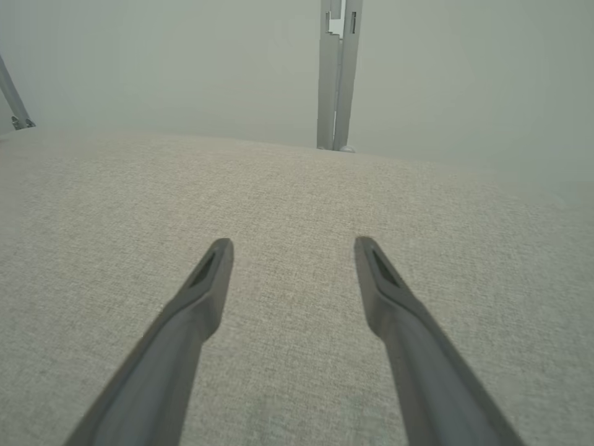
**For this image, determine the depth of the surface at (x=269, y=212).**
~273 millimetres

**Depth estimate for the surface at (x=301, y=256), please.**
~229 millimetres

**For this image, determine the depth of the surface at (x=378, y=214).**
~273 millimetres

